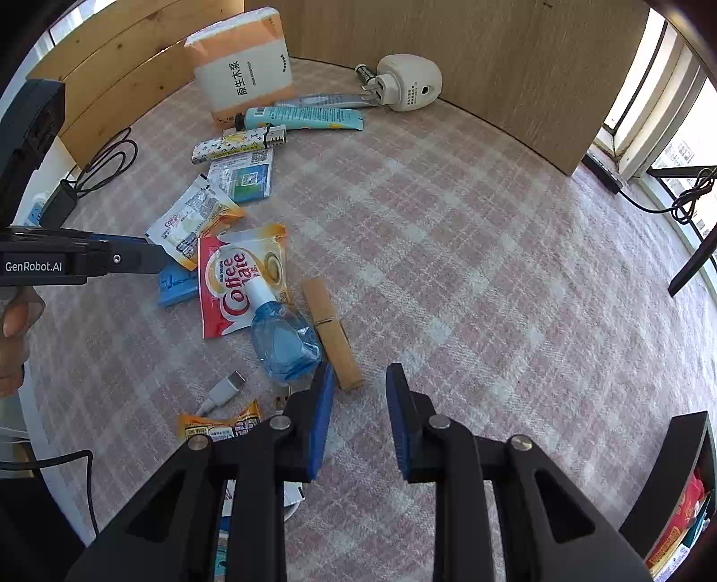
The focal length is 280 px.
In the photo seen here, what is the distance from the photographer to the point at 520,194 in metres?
0.172

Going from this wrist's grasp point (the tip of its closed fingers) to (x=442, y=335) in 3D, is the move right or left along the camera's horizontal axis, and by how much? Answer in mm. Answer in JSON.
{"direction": "right", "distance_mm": 42}

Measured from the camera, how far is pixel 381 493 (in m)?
0.110

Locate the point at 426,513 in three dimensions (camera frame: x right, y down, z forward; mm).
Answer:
(34, 108, 104)

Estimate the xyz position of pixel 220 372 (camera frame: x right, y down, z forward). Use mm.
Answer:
(-76, 41, 133)

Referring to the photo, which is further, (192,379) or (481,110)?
(481,110)

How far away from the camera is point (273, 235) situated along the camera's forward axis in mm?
151

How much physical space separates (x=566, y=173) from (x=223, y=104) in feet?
1.041

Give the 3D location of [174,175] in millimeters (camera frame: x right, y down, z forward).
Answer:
(-169, -112, 193)

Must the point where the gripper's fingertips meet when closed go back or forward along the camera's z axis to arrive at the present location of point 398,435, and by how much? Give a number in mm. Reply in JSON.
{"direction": "back", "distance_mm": 47}

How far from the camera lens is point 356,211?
0.166 metres

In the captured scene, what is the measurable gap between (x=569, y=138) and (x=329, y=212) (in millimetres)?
219

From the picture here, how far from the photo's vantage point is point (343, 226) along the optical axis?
162 mm

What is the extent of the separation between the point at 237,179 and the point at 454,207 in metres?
0.153

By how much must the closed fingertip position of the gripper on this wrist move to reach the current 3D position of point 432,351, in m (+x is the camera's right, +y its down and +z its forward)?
(0.036, -0.010, 0.006)

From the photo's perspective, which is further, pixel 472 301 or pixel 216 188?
pixel 216 188

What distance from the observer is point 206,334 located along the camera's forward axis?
138 millimetres

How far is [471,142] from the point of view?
192 millimetres

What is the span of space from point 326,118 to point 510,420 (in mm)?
251

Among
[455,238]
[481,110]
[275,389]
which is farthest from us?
[481,110]

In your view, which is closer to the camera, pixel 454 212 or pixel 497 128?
pixel 454 212

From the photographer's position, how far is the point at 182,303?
0.148 m

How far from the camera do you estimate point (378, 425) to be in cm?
12.3

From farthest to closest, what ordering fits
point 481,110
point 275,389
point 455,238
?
point 481,110 → point 455,238 → point 275,389

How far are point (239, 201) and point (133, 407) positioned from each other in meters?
0.159

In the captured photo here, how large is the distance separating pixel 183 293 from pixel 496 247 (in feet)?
0.635

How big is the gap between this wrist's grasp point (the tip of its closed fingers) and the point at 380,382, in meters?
0.010
